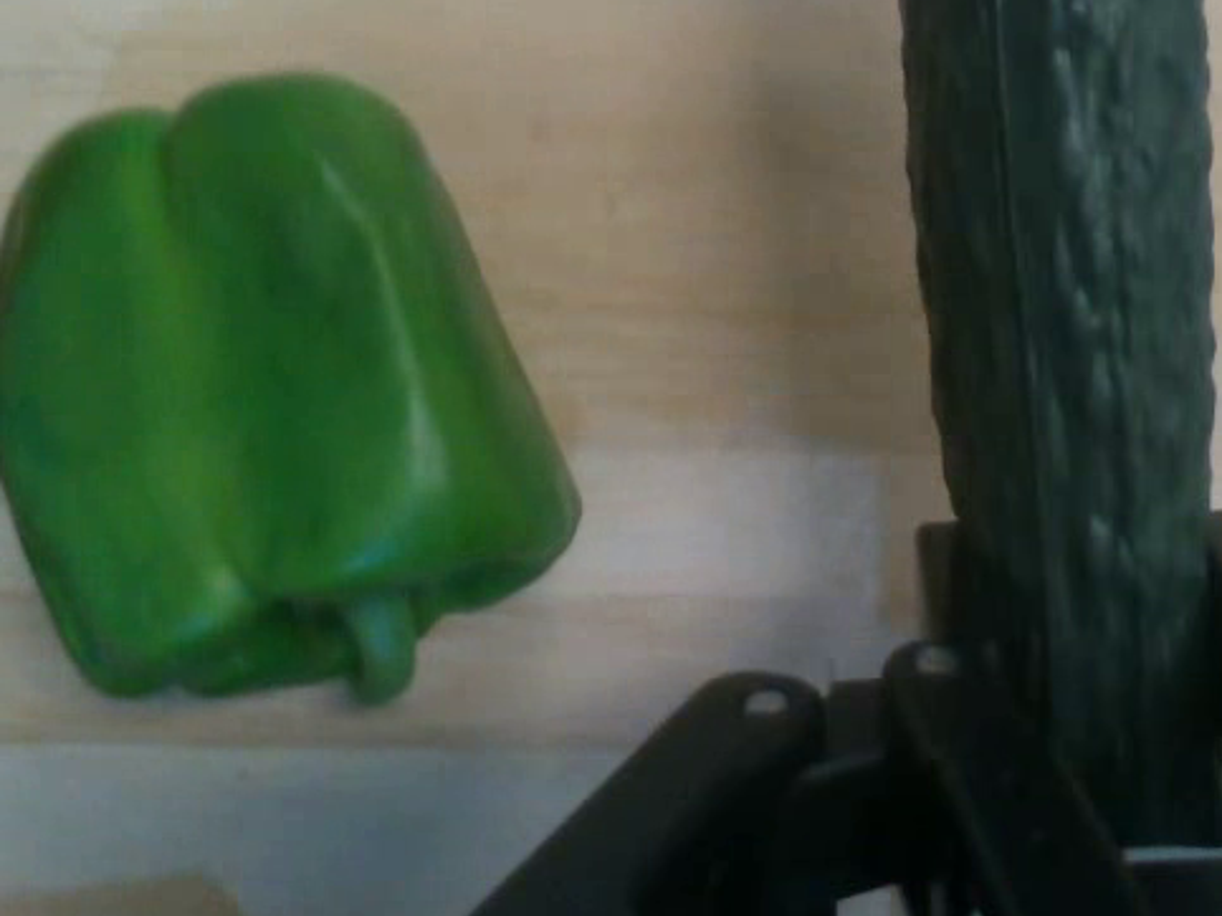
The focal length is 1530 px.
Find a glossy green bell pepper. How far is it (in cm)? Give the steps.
Location: (266, 383)
Opposite edges: (131, 111), (376, 705)
Apparent size = √((376 - 131)² + (705 - 111)²) = 643 px
True size ≈ 9.2 cm
Distance = focal length · true size / apparent size = 1530 · 9.2 / 643 = 21.9 cm
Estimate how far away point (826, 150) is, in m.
0.263
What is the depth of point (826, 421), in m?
0.255
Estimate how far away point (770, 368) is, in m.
0.256
